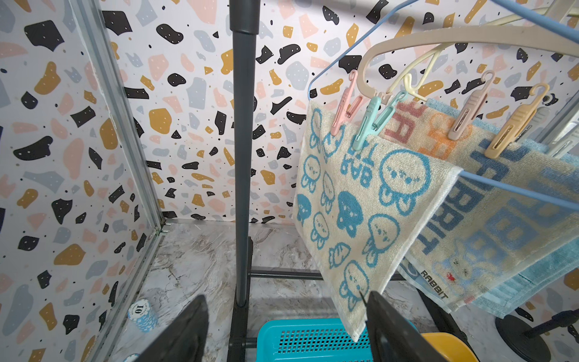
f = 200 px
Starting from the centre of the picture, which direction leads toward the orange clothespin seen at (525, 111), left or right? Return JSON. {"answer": "right"}
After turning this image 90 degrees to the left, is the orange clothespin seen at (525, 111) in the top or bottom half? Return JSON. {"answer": "top"}
